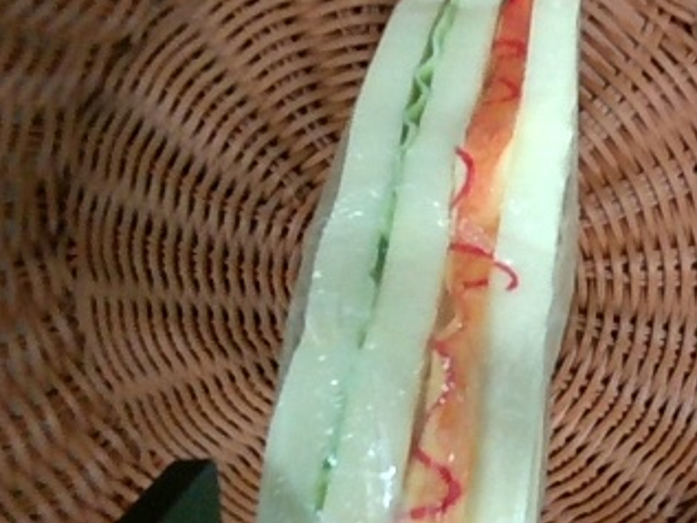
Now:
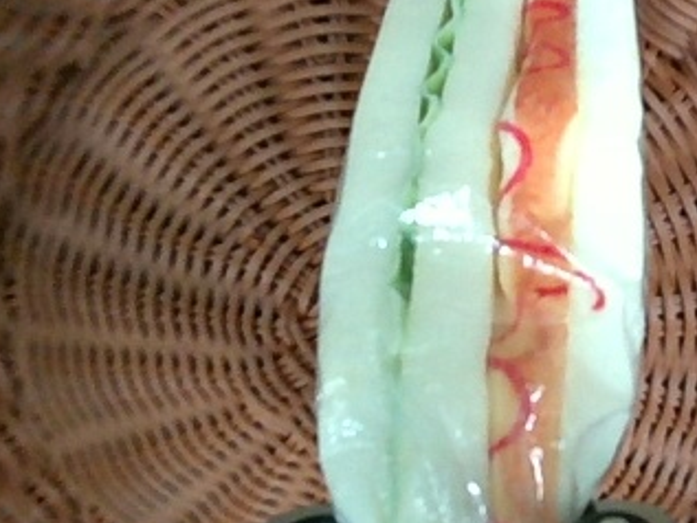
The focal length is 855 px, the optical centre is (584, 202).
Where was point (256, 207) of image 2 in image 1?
[297, 169]
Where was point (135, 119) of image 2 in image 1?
[183, 89]
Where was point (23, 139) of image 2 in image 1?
[81, 109]
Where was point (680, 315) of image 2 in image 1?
[695, 265]
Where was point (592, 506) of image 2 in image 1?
on the gripper
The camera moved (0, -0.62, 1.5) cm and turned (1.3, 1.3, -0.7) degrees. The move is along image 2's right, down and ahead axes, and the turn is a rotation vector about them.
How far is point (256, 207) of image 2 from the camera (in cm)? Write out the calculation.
In image 1: (297, 169)
Lens distortion: small
Without the rotation = (297, 169) rotated by (-1.3, -1.3, 0.7) degrees = (276, 185)
Disparity in y = 185 - 207 = -22 px
Pixels from centre = 185 - 202 = -17 px
Depth = (focal length × move down - pixels from centre × move ahead) / disparity = (855 × (-0.62) - (-17) × 1.5) / (-22) = (-530.1 - (-25.5)) / (-22) = -504.6 / (-22) = 22.9 cm
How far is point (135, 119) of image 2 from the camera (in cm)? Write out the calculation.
In image 1: (183, 89)
Lens distortion: small
Without the rotation = (183, 89) rotated by (-1.3, -1.3, 0.7) degrees = (162, 103)
Disparity in x = 162 - 135 = 27 px
Pixels from centre = 162 - 584 = -422 px
Depth = (focal length × move right - pixels from centre × move ahead) / disparity = (855 × 0 - (-422) × 1.5) / 27 = (0 - (-633)) / 27 = 633 / 27 = 23.4 cm
